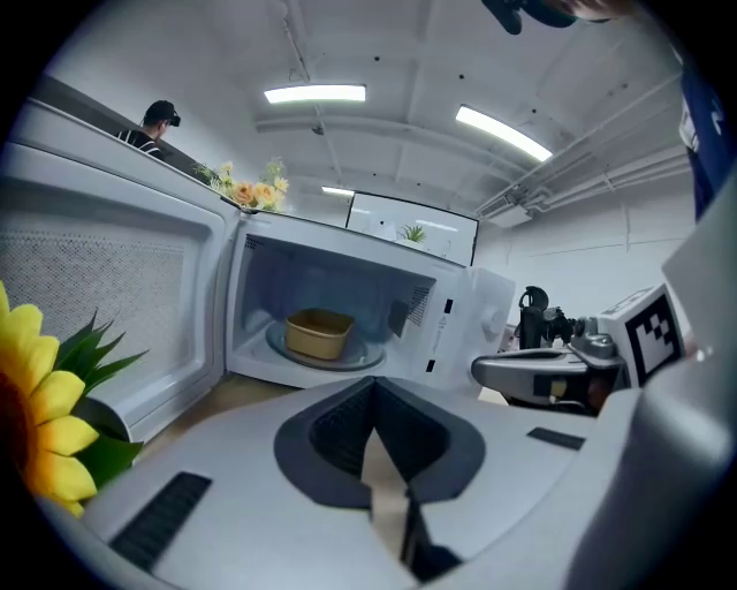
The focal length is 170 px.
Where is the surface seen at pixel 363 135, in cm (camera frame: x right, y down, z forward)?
(-12.0, -276.8, 240.6)

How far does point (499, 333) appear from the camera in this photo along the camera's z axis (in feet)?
0.80

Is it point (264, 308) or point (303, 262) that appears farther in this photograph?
point (303, 262)

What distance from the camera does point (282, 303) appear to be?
1.437 ft

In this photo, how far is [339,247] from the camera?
217mm

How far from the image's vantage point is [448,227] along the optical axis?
4.757 feet

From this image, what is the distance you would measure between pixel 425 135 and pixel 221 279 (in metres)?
3.29

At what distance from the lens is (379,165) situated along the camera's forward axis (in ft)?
10.74

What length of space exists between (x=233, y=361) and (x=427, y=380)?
309mm

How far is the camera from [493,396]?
1.056 ft

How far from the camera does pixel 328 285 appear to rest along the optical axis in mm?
474

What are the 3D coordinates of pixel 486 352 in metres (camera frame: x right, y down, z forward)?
(0.188, 0.094, 0.244)

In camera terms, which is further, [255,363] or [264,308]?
[264,308]

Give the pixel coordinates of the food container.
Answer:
[319,332]

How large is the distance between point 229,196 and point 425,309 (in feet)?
1.20

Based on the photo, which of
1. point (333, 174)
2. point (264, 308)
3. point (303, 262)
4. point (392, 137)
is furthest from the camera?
point (333, 174)

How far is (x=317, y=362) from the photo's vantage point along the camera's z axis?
259 mm
